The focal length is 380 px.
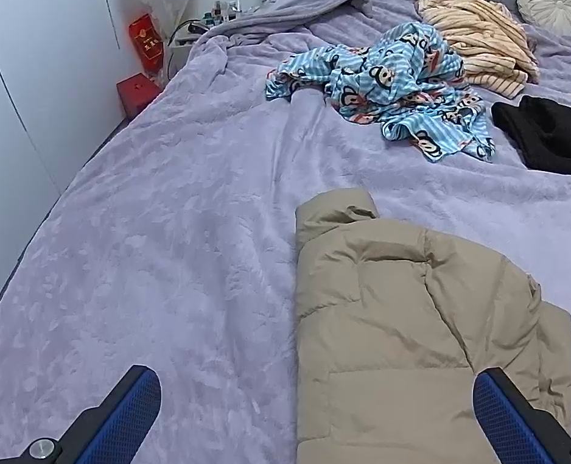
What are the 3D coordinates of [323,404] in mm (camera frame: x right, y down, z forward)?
(31, 146, 294)

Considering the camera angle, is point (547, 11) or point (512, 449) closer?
point (512, 449)

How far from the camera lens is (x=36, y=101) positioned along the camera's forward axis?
127.7 centimetres

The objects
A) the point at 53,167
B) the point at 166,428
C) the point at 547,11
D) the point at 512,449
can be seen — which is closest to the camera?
the point at 512,449

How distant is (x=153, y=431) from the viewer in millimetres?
361

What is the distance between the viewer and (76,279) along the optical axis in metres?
0.51

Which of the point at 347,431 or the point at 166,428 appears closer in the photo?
the point at 347,431

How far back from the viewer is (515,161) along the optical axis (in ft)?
2.13

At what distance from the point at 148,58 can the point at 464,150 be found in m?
1.86

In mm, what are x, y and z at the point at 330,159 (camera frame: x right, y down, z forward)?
(81, -133, 673)

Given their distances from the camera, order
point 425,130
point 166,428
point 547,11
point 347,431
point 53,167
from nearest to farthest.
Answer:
1. point 347,431
2. point 166,428
3. point 425,130
4. point 547,11
5. point 53,167

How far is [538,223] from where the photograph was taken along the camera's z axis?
541mm

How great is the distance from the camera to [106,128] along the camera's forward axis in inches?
70.75

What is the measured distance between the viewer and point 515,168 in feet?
2.00

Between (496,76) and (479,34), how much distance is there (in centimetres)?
14.7

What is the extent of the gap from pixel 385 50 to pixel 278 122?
283 millimetres

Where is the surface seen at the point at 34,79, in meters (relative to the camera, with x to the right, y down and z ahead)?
(-1.060, -0.657, 1.231)

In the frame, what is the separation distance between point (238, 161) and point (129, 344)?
36.4cm

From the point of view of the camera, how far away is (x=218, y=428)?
1.210ft

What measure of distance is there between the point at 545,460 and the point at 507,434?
0.064 ft

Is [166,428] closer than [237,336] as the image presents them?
Yes

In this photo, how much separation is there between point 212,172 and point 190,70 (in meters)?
0.38

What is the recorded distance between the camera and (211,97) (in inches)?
31.54
